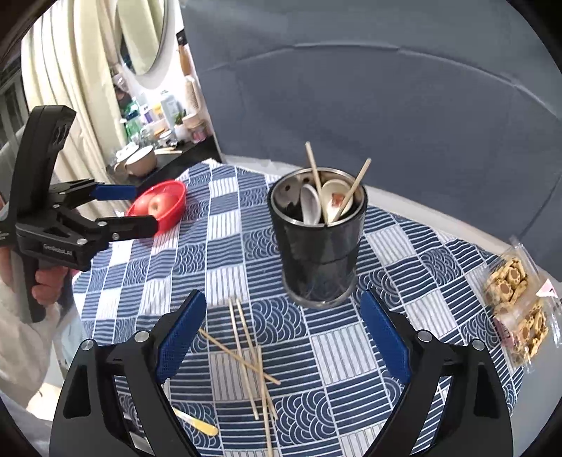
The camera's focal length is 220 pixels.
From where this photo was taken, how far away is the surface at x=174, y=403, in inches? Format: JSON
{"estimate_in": 8.3}
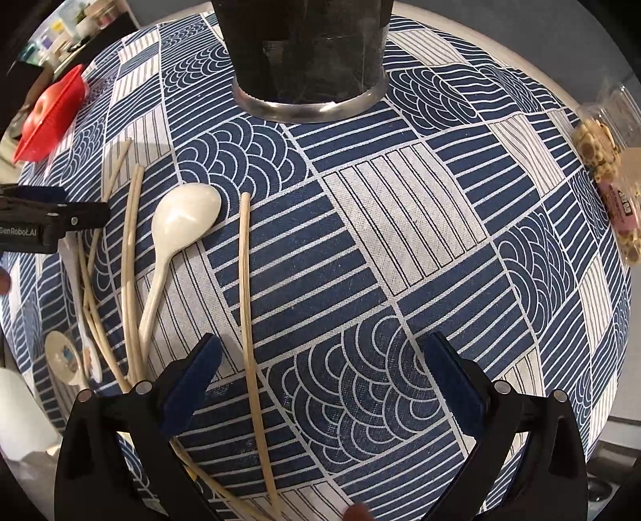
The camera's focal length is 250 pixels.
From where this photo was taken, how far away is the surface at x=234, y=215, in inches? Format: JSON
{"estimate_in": 4.9}
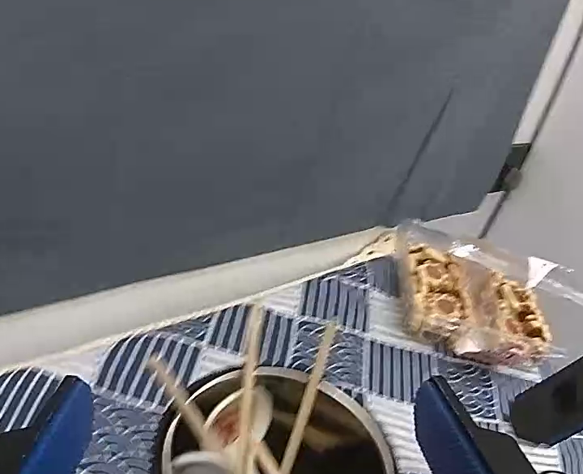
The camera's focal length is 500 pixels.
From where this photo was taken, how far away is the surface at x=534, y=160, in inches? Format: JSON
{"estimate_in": 30.5}
